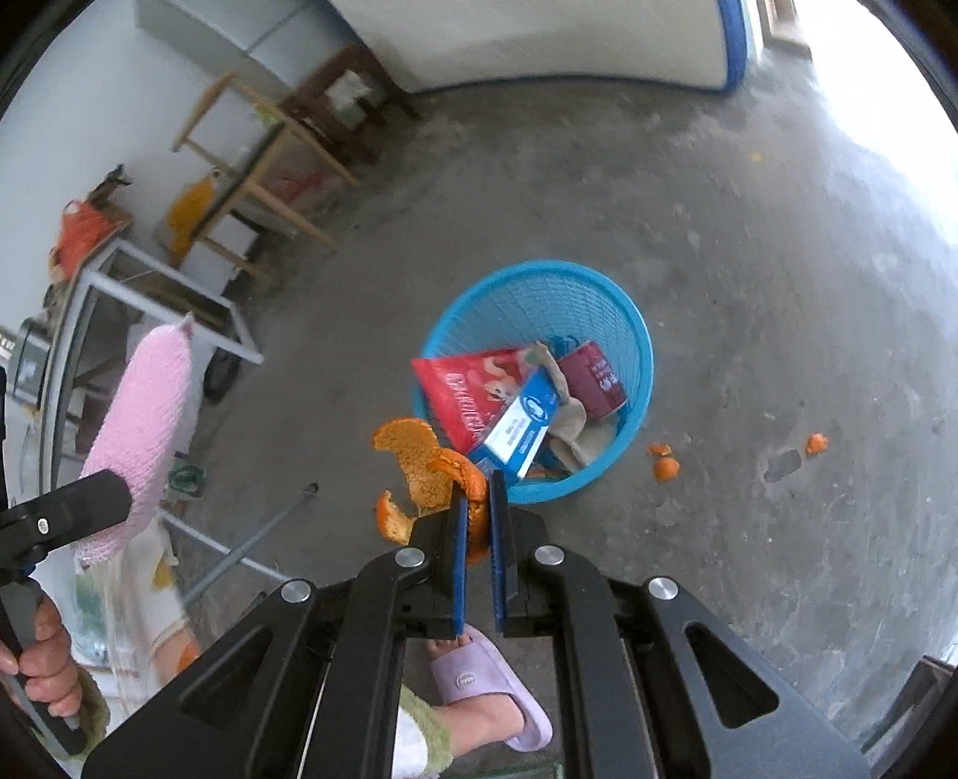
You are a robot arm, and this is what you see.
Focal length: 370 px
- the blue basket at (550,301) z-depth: 408 mm
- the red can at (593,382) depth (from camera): 417 mm
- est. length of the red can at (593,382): 86 mm
